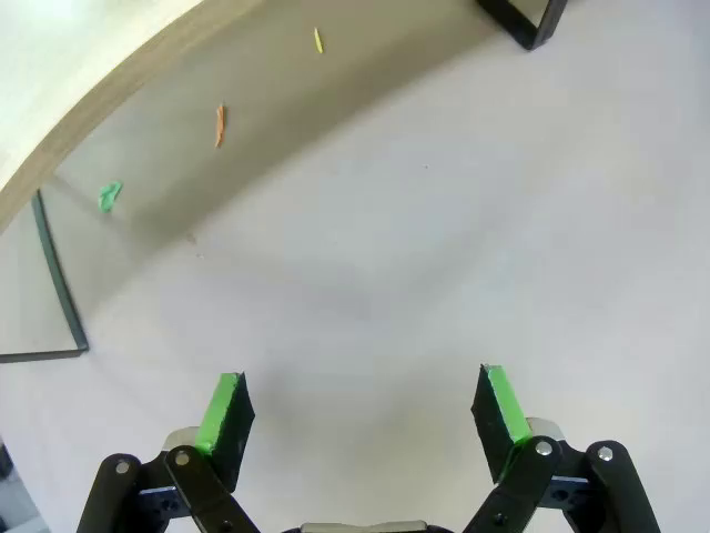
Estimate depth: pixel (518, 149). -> Approx. 23.6 cm.
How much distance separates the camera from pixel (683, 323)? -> Approx. 21.1 cm.
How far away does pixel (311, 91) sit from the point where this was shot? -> Approx. 25.6 cm.
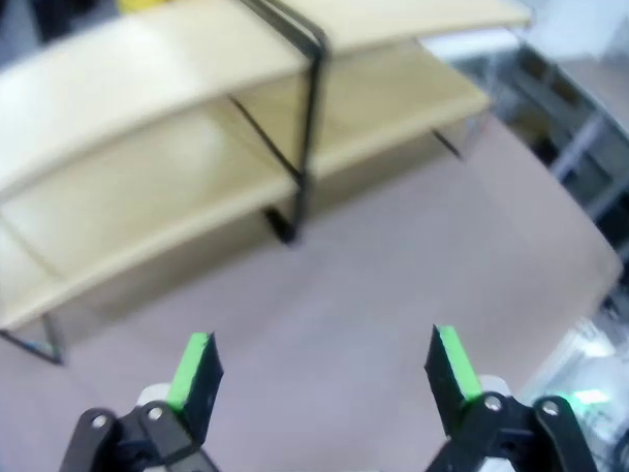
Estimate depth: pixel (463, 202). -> Approx. 67.1 cm.
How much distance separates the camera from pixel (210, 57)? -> Approx. 29.6 cm.
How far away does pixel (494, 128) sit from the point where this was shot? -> Approx. 80.0 cm.
